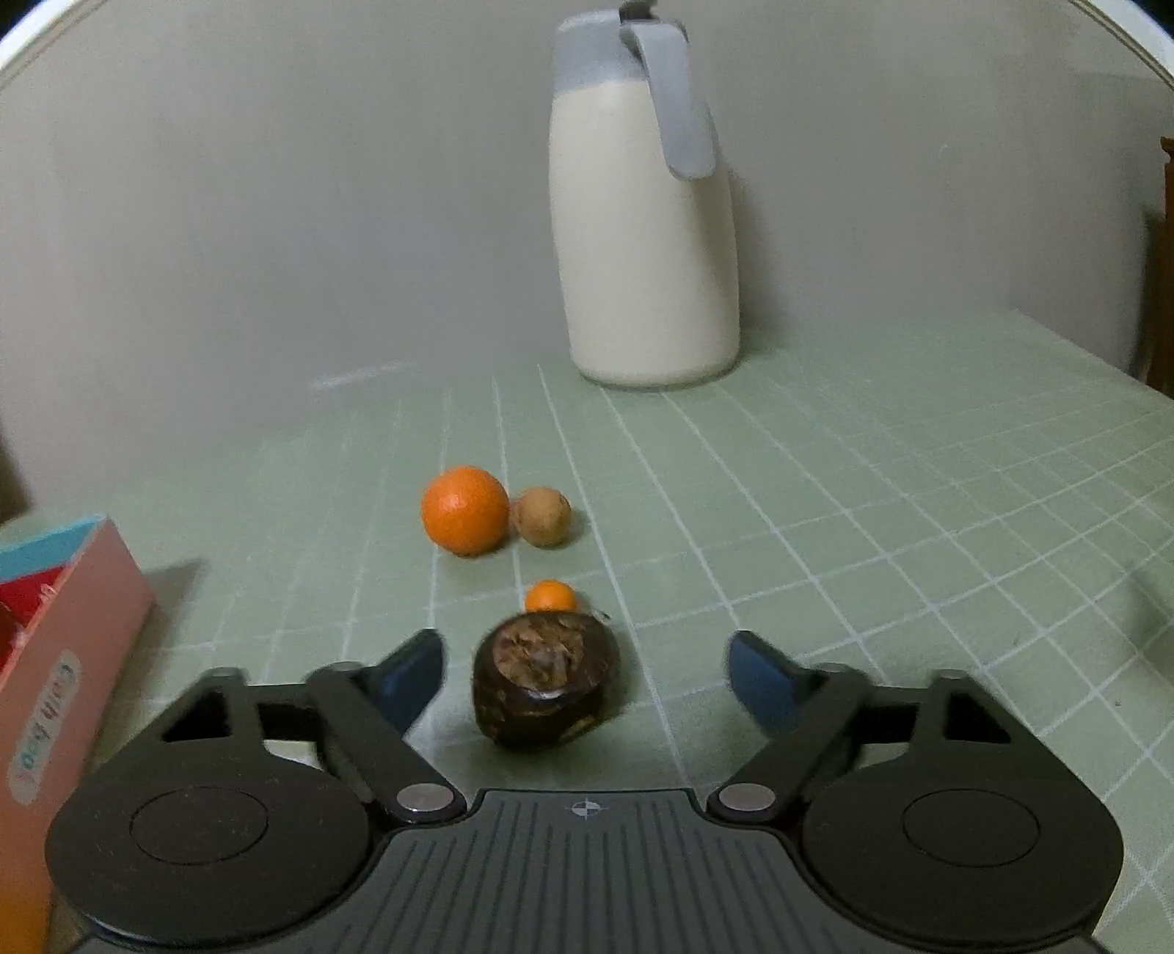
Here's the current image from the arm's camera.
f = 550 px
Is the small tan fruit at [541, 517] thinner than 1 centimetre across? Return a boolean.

False

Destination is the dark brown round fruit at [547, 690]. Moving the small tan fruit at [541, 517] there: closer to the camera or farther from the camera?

closer

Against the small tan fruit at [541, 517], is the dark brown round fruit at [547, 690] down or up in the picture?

down

